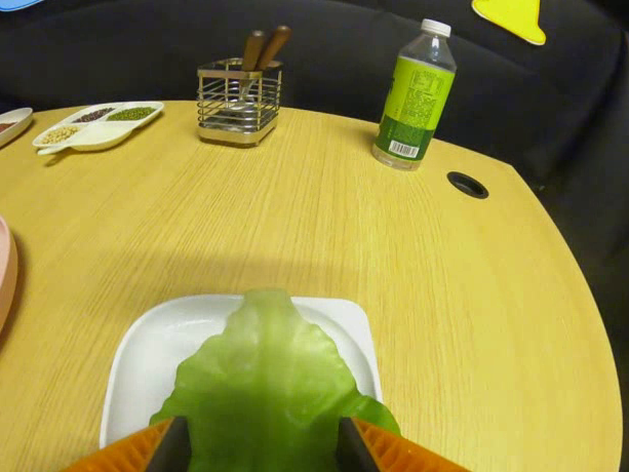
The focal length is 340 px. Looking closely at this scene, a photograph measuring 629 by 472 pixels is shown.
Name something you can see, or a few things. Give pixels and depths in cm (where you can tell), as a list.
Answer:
- wire utensil holder (238, 102)
- wooden table (271, 211): 27.0 cm
- white square tray (148, 355): 15.0 cm
- large green lettuce leaf (261, 417): 12.0 cm
- green-labelled bottle (415, 99): 30.6 cm

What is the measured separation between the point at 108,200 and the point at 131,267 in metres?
0.10

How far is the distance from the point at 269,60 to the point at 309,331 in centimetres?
27.5

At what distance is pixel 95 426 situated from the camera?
0.12 meters

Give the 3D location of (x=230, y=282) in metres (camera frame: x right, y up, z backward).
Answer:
(-0.053, -0.033, -0.205)

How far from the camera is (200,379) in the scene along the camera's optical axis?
0.433ft

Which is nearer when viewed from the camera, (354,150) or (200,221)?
(200,221)

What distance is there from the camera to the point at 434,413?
15.4cm

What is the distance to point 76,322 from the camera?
0.16 m

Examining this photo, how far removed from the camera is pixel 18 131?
36.6cm

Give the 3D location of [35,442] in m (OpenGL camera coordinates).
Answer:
(-0.142, -0.114, -0.094)

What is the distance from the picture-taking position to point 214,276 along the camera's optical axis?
8.15 inches

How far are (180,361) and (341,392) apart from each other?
0.08 meters

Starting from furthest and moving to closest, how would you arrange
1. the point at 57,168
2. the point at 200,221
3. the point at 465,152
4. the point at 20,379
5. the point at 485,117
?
the point at 485,117 → the point at 465,152 → the point at 57,168 → the point at 200,221 → the point at 20,379

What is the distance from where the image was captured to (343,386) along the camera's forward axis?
0.14m

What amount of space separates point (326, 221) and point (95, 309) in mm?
185

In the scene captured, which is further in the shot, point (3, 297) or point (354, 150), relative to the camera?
point (354, 150)

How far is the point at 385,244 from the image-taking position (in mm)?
260
